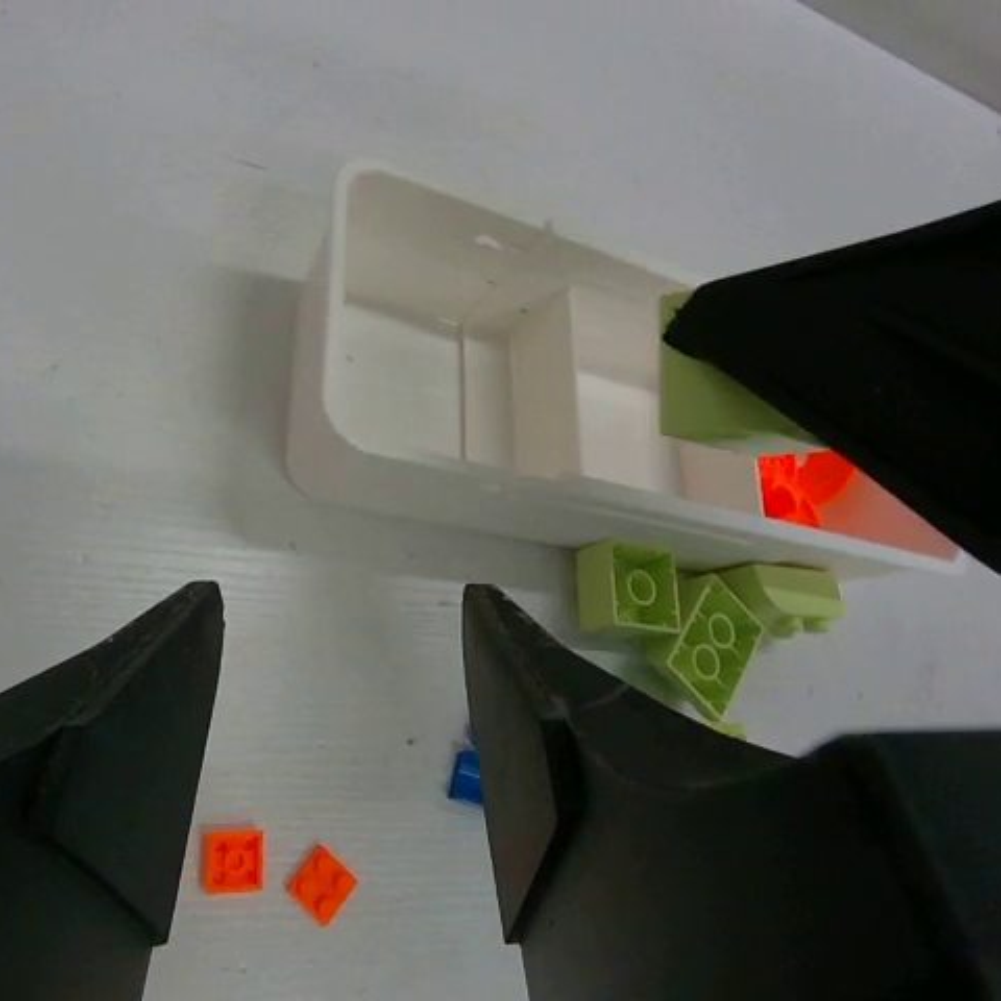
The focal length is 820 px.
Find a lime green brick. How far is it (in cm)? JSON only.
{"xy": [793, 599], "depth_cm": 31.7}
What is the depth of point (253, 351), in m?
0.28
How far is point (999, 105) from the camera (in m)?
0.65
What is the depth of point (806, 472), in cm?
36.4
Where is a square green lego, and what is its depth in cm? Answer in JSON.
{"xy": [626, 582], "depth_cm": 29.5}
